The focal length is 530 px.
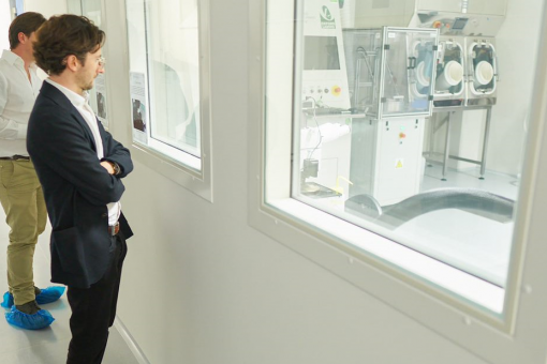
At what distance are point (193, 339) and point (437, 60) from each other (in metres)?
2.08

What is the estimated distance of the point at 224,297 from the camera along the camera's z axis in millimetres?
1905

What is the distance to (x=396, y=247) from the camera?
48.4 inches

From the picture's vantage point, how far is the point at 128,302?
3108 millimetres

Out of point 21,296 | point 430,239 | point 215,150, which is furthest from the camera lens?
point 21,296

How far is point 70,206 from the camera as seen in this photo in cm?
194

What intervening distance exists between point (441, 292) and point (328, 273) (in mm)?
383

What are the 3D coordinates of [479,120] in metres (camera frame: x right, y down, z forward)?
(0.85, -0.25, 2.18)

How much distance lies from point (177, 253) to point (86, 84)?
0.79 m

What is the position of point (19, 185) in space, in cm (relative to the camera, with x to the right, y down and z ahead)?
(-153, 2, 319)

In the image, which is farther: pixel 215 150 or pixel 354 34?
pixel 354 34

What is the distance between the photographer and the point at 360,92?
102 inches

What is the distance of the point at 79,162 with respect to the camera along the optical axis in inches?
72.1

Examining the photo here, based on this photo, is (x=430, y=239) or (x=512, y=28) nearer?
(x=430, y=239)

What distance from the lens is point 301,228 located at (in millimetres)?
1415

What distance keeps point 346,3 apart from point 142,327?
2009 millimetres

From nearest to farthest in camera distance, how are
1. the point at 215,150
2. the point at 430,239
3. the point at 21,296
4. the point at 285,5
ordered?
1. the point at 430,239
2. the point at 285,5
3. the point at 215,150
4. the point at 21,296

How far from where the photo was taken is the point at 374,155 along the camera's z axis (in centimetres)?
263

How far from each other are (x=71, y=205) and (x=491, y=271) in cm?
149

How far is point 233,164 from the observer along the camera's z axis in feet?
5.77

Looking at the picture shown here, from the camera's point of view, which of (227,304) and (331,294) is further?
(227,304)

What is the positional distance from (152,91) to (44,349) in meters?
1.69

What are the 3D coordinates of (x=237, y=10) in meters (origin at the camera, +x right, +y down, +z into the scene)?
(-0.11, -0.53, 1.65)
